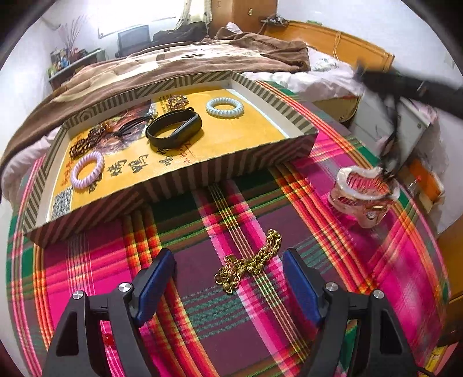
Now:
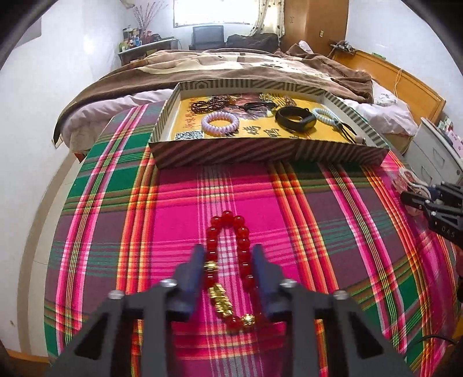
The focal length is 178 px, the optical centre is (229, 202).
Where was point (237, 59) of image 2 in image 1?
[156, 58]
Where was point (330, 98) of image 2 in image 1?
[237, 79]
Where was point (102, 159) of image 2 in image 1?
[15, 238]
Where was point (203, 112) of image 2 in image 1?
[80, 155]
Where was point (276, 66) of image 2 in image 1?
[197, 55]
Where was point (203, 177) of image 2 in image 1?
[69, 254]
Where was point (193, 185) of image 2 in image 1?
[64, 266]
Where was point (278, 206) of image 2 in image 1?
hidden
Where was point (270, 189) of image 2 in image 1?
[123, 259]
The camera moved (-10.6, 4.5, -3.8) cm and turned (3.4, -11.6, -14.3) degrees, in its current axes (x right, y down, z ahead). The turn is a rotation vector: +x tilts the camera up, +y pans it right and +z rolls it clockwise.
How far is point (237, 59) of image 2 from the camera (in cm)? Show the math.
Match in image 1: (156, 58)
Lens distortion: too large to triangulate
Depth: about 86.3 cm
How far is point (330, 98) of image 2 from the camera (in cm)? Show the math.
Match in image 1: (237, 79)
Lens distortion: too large to triangulate
Depth: about 29.7 cm
